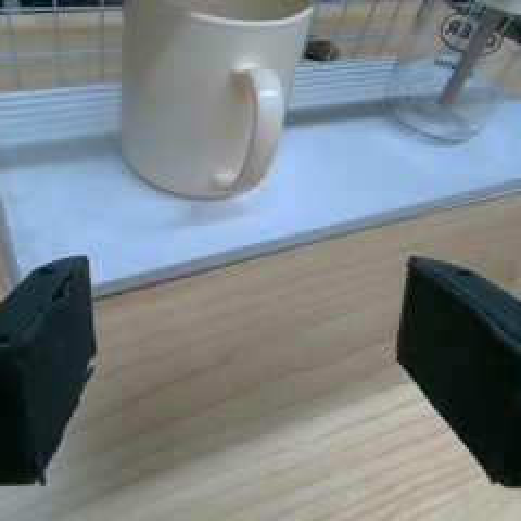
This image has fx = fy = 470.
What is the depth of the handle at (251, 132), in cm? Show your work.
True span ≈ 5.0 cm
Edge pixels: (240, 192), (264, 69)
Span in pixels = sqrt((264 - 240)^2 + (192 - 69)^2) = 125 px
Distance = focal length * true span / span in pixels = 470 * 5.0 / 125 = 18.8 cm
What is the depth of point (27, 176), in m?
0.24
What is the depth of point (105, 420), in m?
0.18
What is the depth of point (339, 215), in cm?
25.2
